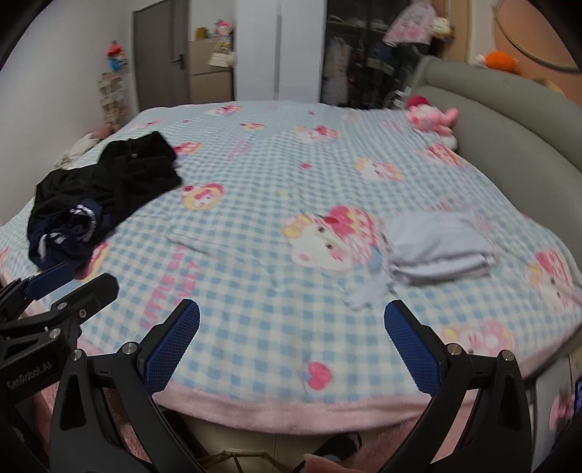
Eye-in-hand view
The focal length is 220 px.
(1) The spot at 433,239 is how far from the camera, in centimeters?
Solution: 32.4 centimeters.
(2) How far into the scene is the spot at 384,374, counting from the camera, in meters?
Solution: 0.231 meters.
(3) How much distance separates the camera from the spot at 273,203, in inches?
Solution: 19.2 inches.
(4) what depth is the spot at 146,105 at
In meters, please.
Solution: 2.124 meters.
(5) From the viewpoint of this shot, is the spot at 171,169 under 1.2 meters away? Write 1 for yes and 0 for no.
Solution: 1
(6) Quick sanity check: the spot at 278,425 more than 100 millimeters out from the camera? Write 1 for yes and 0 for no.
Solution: 1
